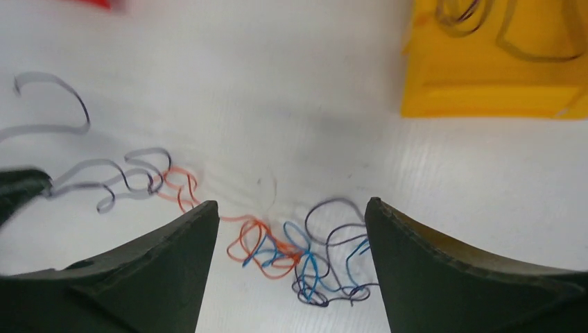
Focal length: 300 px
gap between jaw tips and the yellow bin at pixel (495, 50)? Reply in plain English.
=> Straight-line range from the fingertips to the yellow bin at pixel (495, 50): 20.4 centimetres.
